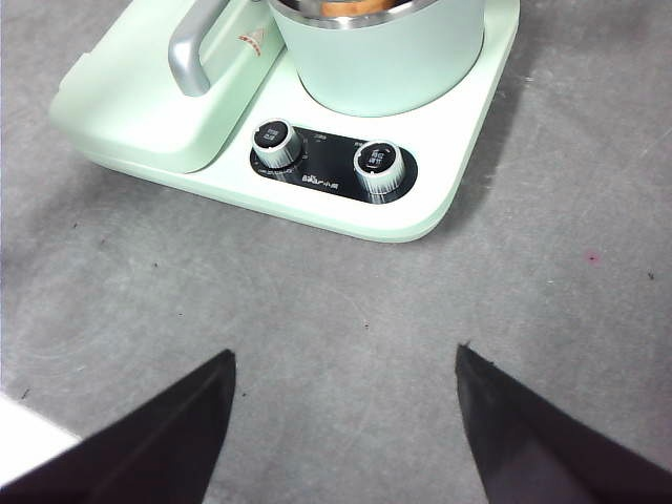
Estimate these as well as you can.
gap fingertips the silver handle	30.8 cm
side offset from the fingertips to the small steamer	2.2 cm to the right
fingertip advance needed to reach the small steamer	23.5 cm
